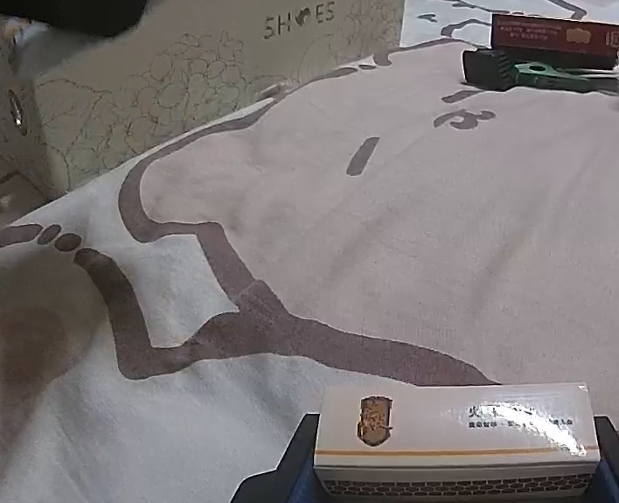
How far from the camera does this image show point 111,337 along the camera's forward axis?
0.16 meters

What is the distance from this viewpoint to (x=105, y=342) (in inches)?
6.29

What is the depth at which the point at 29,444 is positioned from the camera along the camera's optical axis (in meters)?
0.13

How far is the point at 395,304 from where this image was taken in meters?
0.15

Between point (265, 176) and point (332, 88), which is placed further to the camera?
point (332, 88)

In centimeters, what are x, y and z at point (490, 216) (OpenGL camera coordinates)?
(6.4, 1.3, -18.3)

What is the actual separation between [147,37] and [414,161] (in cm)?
15.3

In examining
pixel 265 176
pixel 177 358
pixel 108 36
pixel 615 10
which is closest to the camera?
pixel 108 36

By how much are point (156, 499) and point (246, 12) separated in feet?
0.88

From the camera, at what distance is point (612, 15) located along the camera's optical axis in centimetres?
44.1

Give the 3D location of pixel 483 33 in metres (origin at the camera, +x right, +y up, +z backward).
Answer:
(0.142, 0.194, -0.429)

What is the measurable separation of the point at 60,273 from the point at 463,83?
0.25m

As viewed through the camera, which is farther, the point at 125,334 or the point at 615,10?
the point at 615,10

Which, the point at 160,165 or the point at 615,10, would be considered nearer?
the point at 160,165

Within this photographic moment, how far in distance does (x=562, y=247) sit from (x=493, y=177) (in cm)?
5.2

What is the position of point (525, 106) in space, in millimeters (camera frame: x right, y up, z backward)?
(114, 81, -270)

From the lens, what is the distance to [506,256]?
163 millimetres

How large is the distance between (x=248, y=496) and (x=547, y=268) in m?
0.11

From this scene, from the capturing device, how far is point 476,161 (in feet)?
0.71

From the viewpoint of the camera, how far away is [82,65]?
23.6 cm

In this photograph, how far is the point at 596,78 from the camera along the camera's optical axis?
28.7cm

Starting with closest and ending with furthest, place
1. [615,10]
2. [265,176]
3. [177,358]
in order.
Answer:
[177,358] < [265,176] < [615,10]

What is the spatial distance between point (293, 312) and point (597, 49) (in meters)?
0.26
